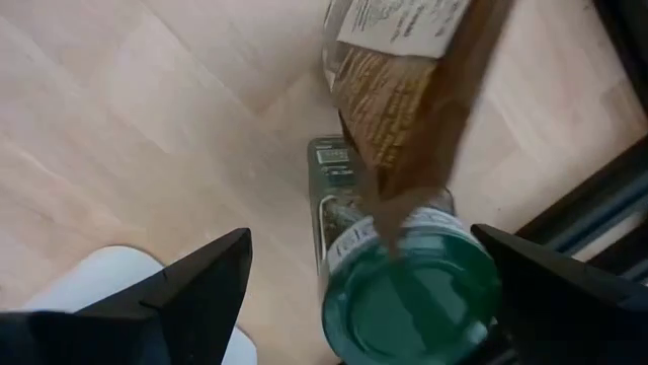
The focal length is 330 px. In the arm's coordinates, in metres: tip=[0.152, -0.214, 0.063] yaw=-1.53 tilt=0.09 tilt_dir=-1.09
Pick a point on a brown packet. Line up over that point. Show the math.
Brown packet: at (415, 75)
Going straight down, the gripper lands at: (356, 239)
Gap right in the picture: about 0.004 m
Gap up in the picture: about 0.052 m
Picture right, in the arm's axes = (cos(yaw), sin(yaw)) = (cos(-1.53), sin(-1.53)) = (0.041, -0.999)
Picture up, in the arm's axes = (-sin(yaw), cos(yaw)) = (0.999, 0.041)
Move = gap right * picture right + gap up * picture up = 0.004 * (0.041, -0.999) + 0.052 * (0.999, 0.041) = (0.052, -0.002) m
Goal = tip + move = (0.152, -0.214) + (0.052, -0.002) = (0.204, -0.216) m
Distance to move = sqrt(0.052^2 + (-0.002)^2) = 0.052 m
Already lined up (within 0.02 m)? 0.052 >= 0.02, so no
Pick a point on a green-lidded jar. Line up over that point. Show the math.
Green-lidded jar: at (411, 284)
Going straight down, the gripper lands at: (356, 239)
Gap right in the picture: about 0.005 m
Gap up in the picture: about 0.008 m (measured in the arm's xy plane; from this camera angle, the point appears below the landing spot)
Picture right, in the arm's axes = (cos(yaw), sin(yaw)) = (cos(-1.53), sin(-1.53)) = (0.041, -0.999)
Picture up, in the arm's axes = (-sin(yaw), cos(yaw)) = (0.999, 0.041)
Move = gap right * picture right + gap up * picture up = 0.005 * (0.041, -0.999) + 0.008 * (0.999, 0.041) = (0.008, -0.005) m
Goal = tip + move = (0.152, -0.214) + (0.008, -0.005) = (0.160, -0.219) m
Distance to move = sqrt(0.008^2 + (-0.005)^2) = 0.009 m
Already lined up (within 0.02 m)? 0.009 < 0.02, so yes
